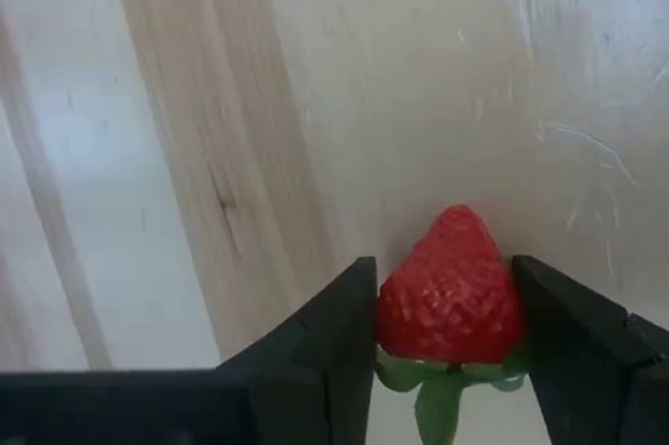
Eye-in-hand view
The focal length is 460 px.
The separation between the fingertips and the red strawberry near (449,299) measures 0.023 meters.
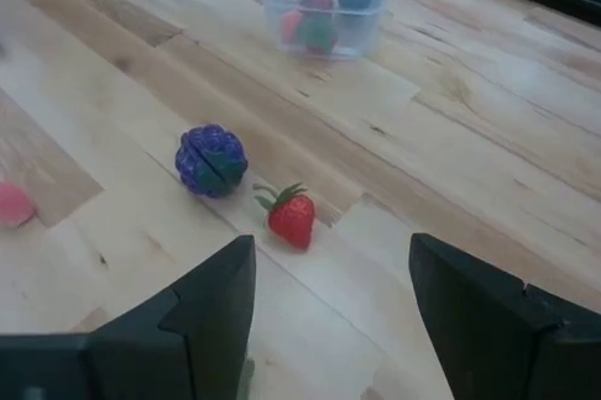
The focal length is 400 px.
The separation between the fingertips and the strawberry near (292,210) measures 0.153 meters.
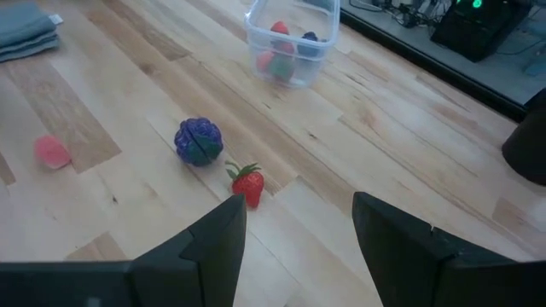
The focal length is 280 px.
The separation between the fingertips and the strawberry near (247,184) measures 0.164 meters.
